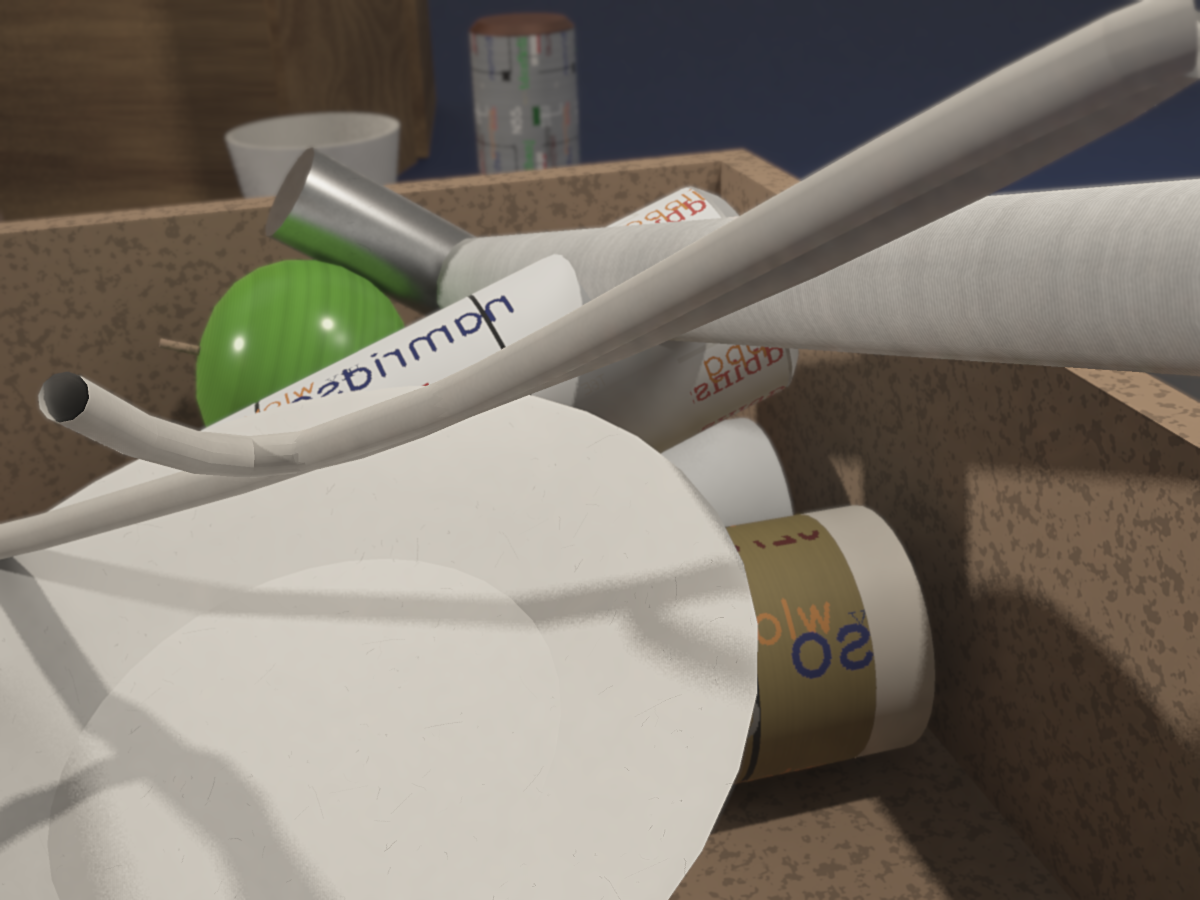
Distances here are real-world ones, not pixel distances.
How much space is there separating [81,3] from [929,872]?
70.0 centimetres

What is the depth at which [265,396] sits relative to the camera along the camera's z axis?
331 mm

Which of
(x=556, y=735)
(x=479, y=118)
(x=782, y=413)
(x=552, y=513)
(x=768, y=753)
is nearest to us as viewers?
(x=556, y=735)

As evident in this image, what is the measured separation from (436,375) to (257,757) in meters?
0.090

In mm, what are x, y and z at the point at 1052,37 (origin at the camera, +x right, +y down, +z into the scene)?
(481, -439, 1415)

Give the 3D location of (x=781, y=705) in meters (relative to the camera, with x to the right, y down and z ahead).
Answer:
(0.041, 0.058, 0.303)

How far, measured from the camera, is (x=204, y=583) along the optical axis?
269 mm

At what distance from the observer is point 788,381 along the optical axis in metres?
0.309

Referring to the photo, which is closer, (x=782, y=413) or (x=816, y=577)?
(x=816, y=577)

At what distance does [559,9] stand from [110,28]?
42.27 inches

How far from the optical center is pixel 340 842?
0.710 ft

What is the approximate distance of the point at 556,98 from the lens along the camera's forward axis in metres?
0.669

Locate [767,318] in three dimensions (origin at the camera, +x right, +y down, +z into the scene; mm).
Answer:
(29, -23, 234)

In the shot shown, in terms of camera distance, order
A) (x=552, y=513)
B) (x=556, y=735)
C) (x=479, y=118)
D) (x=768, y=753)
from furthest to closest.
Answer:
1. (x=479, y=118)
2. (x=768, y=753)
3. (x=552, y=513)
4. (x=556, y=735)

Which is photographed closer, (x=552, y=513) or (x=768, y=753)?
(x=552, y=513)

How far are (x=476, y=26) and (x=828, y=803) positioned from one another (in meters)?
0.466

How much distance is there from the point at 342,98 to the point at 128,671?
65.2 cm

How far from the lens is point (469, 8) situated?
71.29 inches

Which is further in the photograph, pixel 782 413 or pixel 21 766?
pixel 782 413

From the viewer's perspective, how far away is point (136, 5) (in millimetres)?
767

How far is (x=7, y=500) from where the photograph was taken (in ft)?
1.376

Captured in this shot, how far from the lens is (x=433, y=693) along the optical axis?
0.780ft

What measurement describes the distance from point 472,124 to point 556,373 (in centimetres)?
97.0
